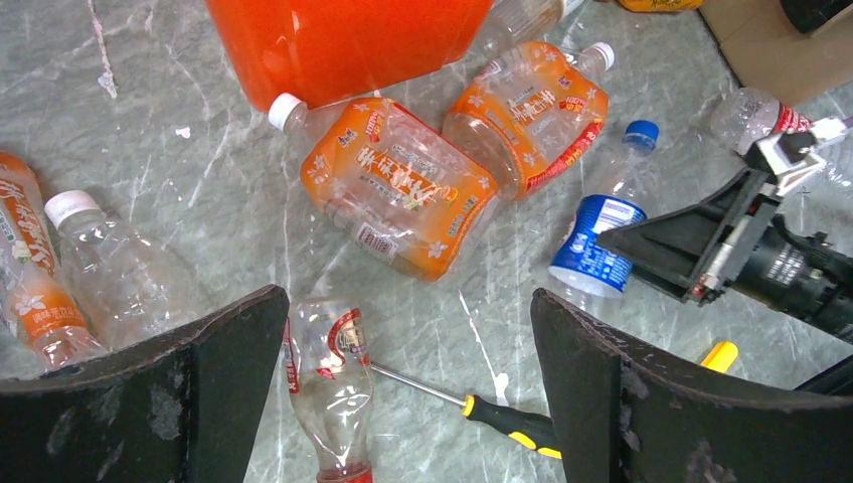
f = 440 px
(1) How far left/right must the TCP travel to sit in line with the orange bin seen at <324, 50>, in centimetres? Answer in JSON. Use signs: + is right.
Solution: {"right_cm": -7.5}
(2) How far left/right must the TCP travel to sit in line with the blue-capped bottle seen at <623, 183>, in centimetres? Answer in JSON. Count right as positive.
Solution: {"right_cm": 21.0}
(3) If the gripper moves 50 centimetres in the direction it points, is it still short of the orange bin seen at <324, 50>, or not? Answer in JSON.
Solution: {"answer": false}
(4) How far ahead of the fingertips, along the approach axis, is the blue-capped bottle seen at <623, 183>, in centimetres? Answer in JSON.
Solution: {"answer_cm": 25.6}
